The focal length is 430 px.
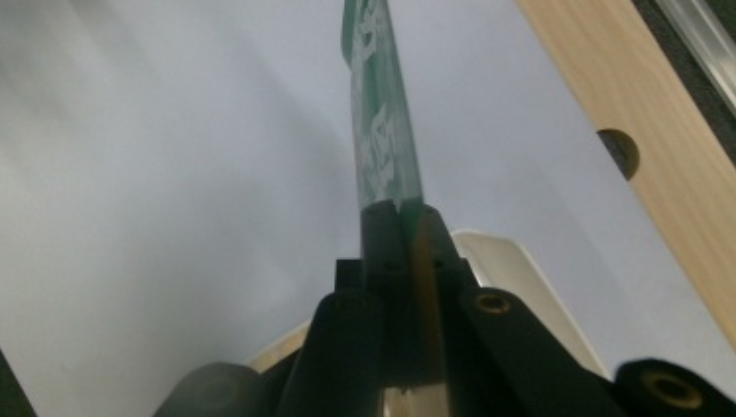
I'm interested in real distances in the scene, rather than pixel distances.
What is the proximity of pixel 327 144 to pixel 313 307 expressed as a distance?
0.423 ft

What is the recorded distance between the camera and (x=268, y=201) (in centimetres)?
33.7

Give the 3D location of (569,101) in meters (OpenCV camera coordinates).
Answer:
(0.158, -0.084, 0.337)

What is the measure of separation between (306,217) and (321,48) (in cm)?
13.5

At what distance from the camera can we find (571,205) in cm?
33.5

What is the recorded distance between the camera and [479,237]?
327 millimetres

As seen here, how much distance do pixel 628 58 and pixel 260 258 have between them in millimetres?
343

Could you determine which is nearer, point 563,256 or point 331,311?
point 331,311

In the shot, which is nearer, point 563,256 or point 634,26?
point 563,256

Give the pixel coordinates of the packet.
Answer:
(382, 122)

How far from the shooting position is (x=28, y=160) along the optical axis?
340 mm

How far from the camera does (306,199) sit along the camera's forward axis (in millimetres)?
337

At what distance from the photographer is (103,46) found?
1.118ft

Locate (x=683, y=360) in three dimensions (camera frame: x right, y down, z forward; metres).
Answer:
(0.244, 0.118, 0.332)

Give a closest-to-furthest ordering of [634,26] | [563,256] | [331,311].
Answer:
1. [331,311]
2. [563,256]
3. [634,26]

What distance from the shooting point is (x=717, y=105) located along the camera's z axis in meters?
1.067

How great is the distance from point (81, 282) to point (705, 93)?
1338 millimetres

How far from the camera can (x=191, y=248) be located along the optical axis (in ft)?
1.105
